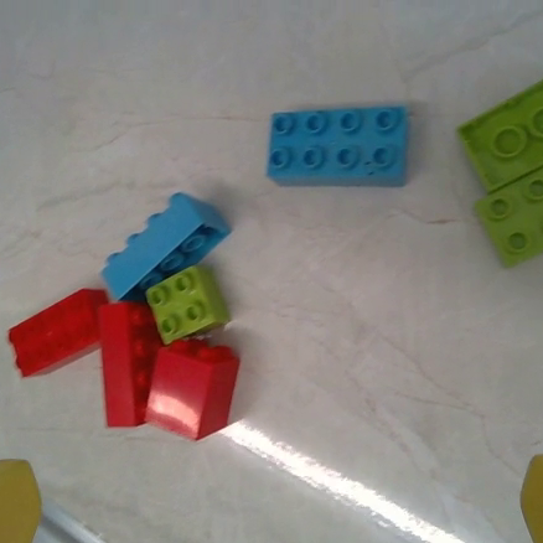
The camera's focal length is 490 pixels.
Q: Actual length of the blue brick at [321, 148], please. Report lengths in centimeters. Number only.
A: 6.5
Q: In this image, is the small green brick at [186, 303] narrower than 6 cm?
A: Yes
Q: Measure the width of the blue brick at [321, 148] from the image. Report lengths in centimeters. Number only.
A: 3.4
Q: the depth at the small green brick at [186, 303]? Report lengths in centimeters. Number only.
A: 24.9
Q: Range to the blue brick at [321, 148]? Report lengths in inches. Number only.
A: 8.9
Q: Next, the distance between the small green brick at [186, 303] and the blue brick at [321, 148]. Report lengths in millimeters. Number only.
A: 101
